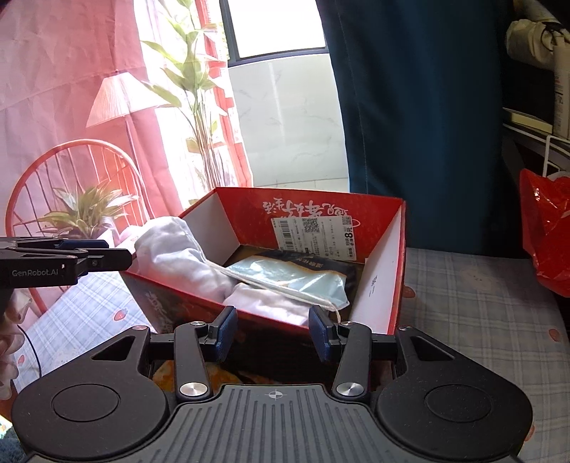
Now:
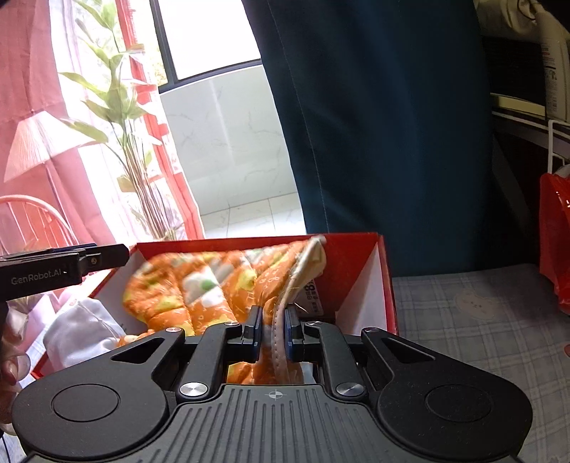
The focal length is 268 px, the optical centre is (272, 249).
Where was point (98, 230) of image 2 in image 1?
[164, 181]
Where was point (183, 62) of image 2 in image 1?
[246, 41]
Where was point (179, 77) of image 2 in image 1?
[240, 55]
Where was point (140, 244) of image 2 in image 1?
[217, 188]
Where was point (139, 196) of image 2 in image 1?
[202, 158]
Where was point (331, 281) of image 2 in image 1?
[365, 231]
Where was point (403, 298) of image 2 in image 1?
[419, 263]
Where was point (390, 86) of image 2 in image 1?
[424, 96]
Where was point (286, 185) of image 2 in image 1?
[332, 170]
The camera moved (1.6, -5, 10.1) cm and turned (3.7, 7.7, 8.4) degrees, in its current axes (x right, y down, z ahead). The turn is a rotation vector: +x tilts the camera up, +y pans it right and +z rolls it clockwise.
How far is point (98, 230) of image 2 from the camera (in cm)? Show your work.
In image 1: (164, 181)
Lens distortion: too large to triangulate
Depth by eye ≈ 59.9 cm
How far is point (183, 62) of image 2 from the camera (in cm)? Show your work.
In image 1: (246, 41)
Lens distortion: too large to triangulate
Depth by eye ≈ 153.3 cm
